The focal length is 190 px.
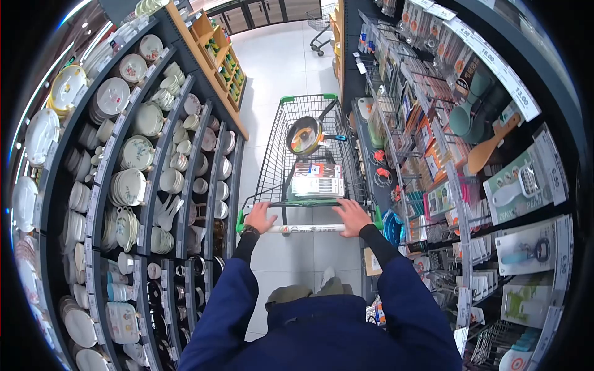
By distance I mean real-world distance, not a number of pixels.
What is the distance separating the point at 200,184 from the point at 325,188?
95.4 centimetres

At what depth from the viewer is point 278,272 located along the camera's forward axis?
150.6 cm

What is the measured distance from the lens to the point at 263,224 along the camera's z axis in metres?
0.640

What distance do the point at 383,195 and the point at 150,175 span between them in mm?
1410

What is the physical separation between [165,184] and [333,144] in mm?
1177

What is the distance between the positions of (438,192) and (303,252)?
1206 millimetres

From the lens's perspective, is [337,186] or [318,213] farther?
[318,213]

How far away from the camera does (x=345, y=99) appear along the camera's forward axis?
153.9 centimetres

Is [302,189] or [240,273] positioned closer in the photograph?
[240,273]

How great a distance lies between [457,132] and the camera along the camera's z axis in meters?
0.361

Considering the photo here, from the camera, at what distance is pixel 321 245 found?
1549mm

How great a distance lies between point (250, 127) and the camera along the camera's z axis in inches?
84.26

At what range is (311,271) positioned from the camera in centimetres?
151.9

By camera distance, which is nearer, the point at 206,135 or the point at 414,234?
the point at 414,234

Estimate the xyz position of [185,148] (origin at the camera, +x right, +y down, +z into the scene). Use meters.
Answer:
(-0.797, -0.308, 1.107)

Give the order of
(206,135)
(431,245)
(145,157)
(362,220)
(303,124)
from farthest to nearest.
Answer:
(206,135) > (303,124) > (145,157) > (431,245) > (362,220)

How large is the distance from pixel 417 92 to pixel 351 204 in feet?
1.471

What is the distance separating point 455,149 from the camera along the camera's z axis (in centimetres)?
42.8

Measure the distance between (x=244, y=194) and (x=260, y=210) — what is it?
122.6cm

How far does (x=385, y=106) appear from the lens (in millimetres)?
937

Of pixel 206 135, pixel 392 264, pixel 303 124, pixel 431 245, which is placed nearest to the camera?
pixel 392 264

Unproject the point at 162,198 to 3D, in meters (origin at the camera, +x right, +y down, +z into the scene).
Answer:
(-0.932, 0.035, 1.037)

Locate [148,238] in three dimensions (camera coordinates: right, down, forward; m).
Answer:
(-0.748, 0.222, 0.695)
